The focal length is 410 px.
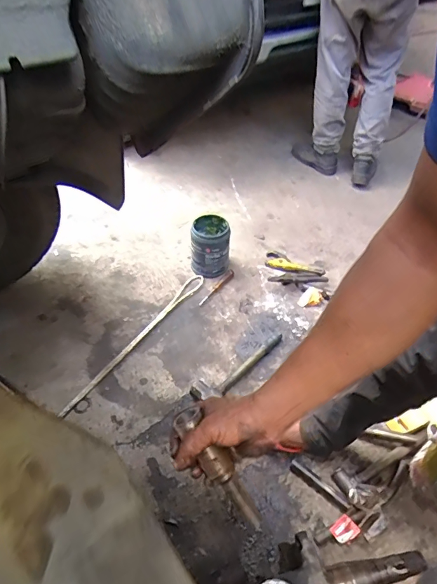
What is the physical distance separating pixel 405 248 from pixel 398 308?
5.4 centimetres

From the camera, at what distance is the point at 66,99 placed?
0.428 meters

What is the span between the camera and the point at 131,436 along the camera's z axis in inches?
41.16

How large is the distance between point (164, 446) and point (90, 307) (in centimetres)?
51.9

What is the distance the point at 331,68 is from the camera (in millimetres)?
1563

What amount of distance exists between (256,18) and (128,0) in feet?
0.394

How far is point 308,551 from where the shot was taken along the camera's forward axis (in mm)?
459

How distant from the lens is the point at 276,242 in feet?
5.129

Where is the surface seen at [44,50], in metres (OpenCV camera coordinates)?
(-0.150, -0.208, 0.358)

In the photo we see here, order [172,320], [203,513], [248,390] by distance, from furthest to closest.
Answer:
[172,320]
[248,390]
[203,513]

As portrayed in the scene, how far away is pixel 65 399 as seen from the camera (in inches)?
44.73

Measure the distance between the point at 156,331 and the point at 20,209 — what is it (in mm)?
501

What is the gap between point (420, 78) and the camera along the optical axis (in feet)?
7.254

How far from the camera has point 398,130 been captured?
6.919 feet

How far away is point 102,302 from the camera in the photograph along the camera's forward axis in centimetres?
132.1

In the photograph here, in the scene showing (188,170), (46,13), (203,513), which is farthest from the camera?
(188,170)

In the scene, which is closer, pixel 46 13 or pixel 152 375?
pixel 46 13

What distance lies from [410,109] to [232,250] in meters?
1.441

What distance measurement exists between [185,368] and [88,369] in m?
0.271

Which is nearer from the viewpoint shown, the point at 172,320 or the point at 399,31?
the point at 172,320

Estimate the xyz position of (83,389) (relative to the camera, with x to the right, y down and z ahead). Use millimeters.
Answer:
(-364, 261, 1120)

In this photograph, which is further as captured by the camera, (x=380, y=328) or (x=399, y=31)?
(x=399, y=31)

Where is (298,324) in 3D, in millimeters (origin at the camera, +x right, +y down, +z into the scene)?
(251, 101, 1309)
